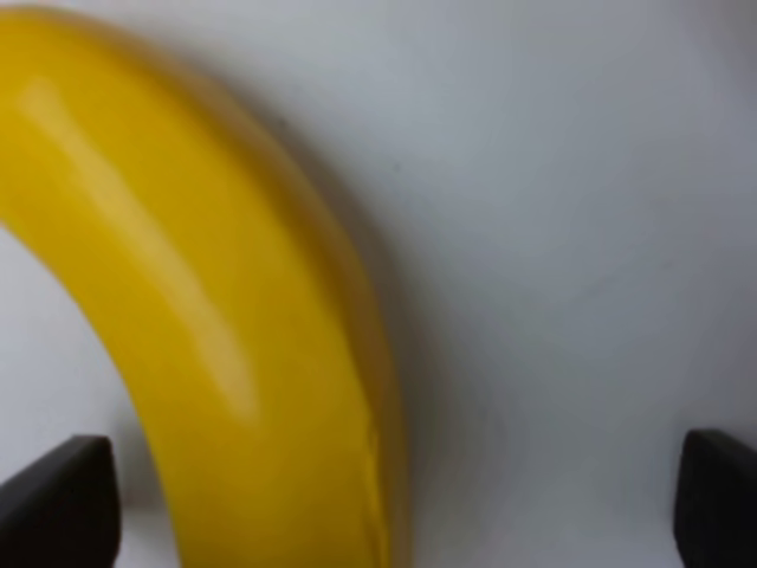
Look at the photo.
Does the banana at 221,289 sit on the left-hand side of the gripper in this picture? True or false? True
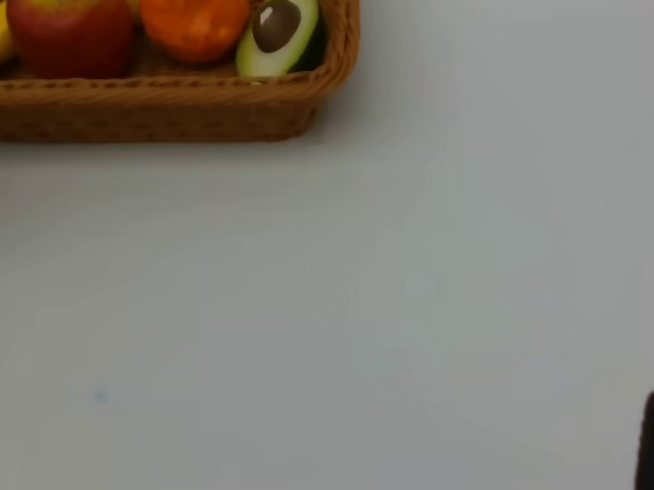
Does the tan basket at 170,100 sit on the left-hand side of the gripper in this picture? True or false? True
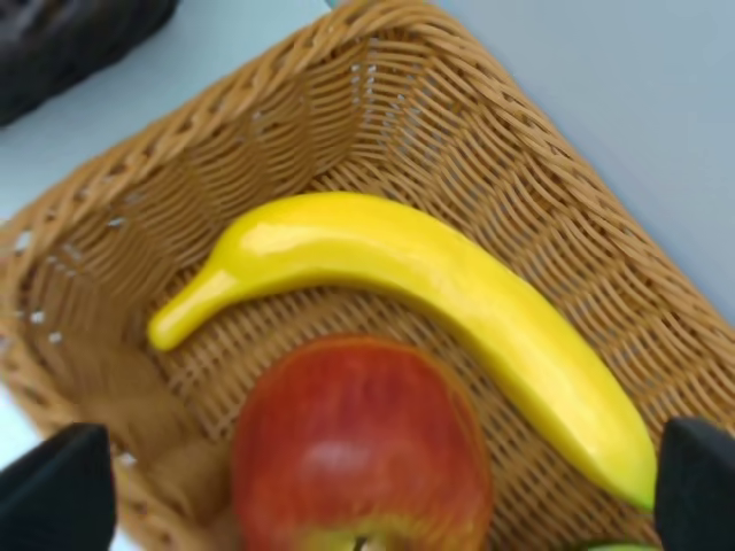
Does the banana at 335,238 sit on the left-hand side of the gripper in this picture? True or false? True
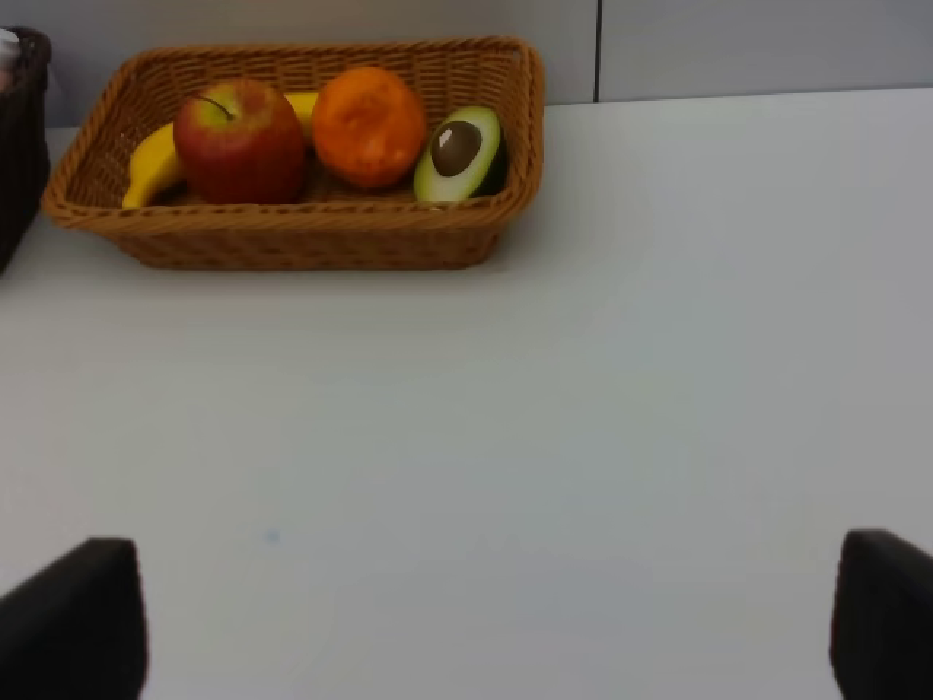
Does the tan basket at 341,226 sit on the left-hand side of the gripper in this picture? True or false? True
